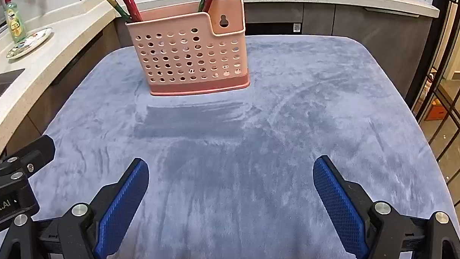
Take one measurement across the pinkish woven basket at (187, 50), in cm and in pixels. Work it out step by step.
Real size ≈ 15.8 cm
Edges: (183, 3), (196, 94)
Size in pixels = sqrt((196 - 183)^2 + (94 - 3)^2) = 92 px
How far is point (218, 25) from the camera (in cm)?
38.4
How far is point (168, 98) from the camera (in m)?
0.41
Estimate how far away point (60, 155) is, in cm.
31.2
